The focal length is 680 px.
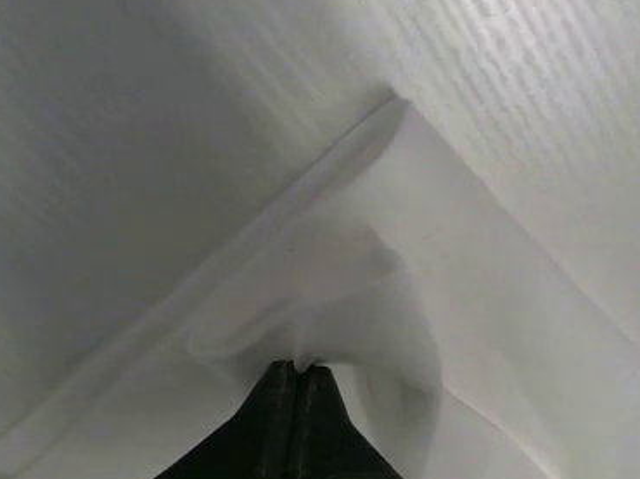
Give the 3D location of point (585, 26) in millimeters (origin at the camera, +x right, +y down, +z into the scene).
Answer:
(53, -42, 140)

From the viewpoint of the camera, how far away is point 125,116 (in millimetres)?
142

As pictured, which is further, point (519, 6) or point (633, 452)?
point (633, 452)

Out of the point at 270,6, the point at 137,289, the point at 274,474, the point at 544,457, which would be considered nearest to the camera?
the point at 274,474

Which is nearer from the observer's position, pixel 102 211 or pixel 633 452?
pixel 102 211

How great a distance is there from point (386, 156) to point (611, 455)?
114 mm

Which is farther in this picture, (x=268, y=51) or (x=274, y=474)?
(x=268, y=51)

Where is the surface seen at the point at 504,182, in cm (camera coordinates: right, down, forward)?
(4.1, -1.2, 15.3)

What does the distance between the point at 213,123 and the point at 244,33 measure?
0.019m

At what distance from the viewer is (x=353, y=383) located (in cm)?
17.0

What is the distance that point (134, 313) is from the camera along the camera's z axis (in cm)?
16.1

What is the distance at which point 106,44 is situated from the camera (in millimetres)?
136

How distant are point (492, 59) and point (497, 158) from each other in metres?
0.021

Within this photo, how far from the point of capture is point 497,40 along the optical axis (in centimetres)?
14.0

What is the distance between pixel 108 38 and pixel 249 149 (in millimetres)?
35

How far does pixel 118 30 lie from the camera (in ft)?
0.443

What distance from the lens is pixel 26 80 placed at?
0.452 ft

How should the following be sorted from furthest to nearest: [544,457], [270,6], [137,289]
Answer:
1. [544,457]
2. [137,289]
3. [270,6]

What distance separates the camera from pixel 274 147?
14.6cm

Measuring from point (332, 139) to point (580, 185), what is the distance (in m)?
0.057

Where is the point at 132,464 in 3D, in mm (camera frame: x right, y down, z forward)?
(-51, 61, 181)

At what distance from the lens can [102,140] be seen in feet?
0.471

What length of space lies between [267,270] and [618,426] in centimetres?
11.0
